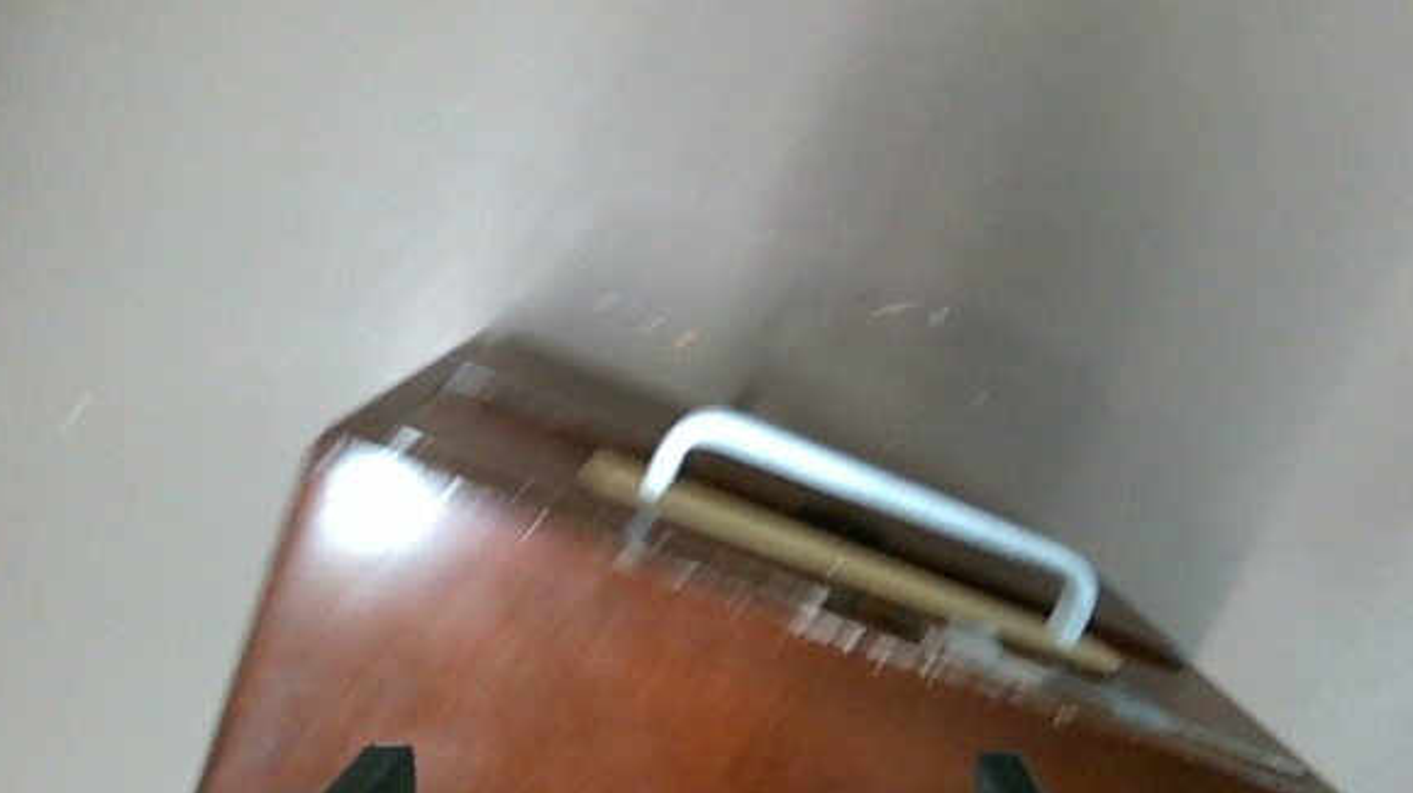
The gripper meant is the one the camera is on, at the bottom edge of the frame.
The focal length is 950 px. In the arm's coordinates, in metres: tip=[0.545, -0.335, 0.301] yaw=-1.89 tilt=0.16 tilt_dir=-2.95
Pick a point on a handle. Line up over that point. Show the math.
Handle: at (735, 435)
Going straight down, the gripper lands at: (688, 529)
Offset right in the picture ≈ 0.016 m
Offset up in the picture ≈ 0.020 m
Picture right, in the arm's axes = (cos(yaw), sin(yaw)) = (cos(-1.89), sin(-1.89)) = (-0.314, -0.949)
Picture up, in the arm's axes = (-sin(yaw), cos(yaw)) = (0.949, -0.314)
Move = offset right · picture right + offset up · picture up = 0.016 · (-0.314, -0.949) + 0.020 · (0.949, -0.314) = (0.014, -0.021) m
Goal = tip + move = (0.545, -0.335) + (0.014, -0.021) = (0.559, -0.356) m
Distance to move = √(0.014² + (-0.021)²) = 0.025 m
Lined up before the move (within 0.02 m)? 0.025 ≥ 0.02, so no
